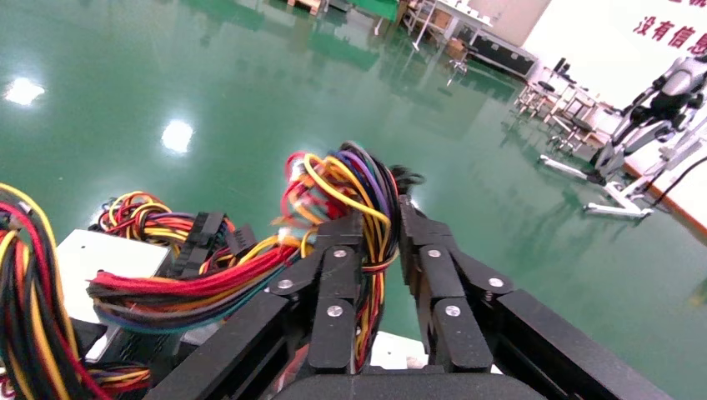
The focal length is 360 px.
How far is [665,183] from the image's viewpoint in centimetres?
458.6

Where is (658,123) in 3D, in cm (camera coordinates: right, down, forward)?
(277.2, -73.6, 329.8)

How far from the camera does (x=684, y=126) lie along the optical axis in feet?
10.717

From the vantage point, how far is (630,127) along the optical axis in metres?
3.513

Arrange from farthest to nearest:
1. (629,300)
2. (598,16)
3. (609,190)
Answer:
(598,16)
(609,190)
(629,300)

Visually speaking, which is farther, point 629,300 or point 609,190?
point 609,190

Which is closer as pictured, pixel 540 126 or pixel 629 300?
pixel 629 300

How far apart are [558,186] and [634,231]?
85.7 cm

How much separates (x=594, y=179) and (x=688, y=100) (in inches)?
44.12

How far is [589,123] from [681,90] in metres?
2.030

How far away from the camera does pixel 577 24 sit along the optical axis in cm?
576.3

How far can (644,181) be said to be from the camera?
400.4 cm

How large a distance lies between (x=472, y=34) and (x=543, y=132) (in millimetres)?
2155

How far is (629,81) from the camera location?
493.5 centimetres

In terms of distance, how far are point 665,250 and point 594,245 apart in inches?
45.47

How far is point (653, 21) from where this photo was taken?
4.807 meters

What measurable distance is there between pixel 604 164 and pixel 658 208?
148.2 centimetres

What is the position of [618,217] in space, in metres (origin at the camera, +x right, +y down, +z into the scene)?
(2.760, 0.147, 3.789)

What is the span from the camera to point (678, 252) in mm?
3686

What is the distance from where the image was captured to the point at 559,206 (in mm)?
3465

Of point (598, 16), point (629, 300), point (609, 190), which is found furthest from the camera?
point (598, 16)

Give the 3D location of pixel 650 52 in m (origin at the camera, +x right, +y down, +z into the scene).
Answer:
(3.909, -2.004, 4.771)
